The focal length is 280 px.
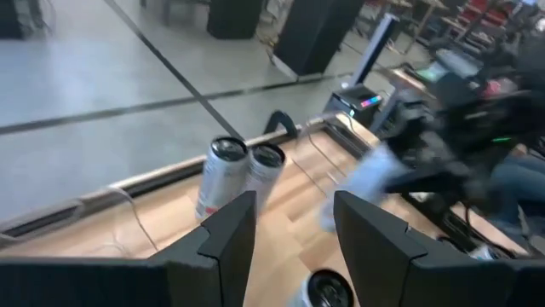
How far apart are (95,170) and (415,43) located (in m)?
5.094

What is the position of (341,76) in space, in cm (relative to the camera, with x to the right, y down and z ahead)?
(94.2, -110.4, 383.3)

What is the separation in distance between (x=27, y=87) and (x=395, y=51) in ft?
16.061

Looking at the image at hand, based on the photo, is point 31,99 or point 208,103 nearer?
point 31,99

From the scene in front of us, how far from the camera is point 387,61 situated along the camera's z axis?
4422 mm

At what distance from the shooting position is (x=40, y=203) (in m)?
1.265

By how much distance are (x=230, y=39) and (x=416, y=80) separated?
2515 mm

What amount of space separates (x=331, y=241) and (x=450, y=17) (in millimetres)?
5165

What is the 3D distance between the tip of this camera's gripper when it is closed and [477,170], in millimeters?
249

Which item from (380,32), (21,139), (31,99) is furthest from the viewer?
(380,32)

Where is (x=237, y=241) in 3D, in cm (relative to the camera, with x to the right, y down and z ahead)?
(-0.9, 2.2, 7.0)

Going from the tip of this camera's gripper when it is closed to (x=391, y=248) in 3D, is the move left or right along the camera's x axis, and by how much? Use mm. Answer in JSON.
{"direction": "right", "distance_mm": 18}

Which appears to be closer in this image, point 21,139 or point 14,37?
point 21,139

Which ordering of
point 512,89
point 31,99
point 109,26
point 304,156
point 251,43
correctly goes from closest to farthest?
1. point 512,89
2. point 304,156
3. point 31,99
4. point 109,26
5. point 251,43

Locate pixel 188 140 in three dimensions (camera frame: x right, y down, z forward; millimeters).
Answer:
(-589, -107, 1897)

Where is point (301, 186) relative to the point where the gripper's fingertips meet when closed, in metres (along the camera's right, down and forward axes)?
(0.050, 0.050, 0.515)

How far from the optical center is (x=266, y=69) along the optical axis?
10.474 ft

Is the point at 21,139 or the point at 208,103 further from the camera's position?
the point at 208,103

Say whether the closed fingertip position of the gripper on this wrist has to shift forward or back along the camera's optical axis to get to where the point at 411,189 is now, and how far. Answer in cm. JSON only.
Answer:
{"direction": "forward", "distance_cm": 21.0}

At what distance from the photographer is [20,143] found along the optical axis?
1.459m

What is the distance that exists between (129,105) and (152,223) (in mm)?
1806

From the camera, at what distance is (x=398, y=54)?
15.520 feet

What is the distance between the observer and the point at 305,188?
624mm

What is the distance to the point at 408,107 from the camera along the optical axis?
0.356 m

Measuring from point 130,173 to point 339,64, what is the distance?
345.9 cm

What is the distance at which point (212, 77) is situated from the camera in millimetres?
2660

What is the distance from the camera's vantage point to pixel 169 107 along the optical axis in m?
2.106
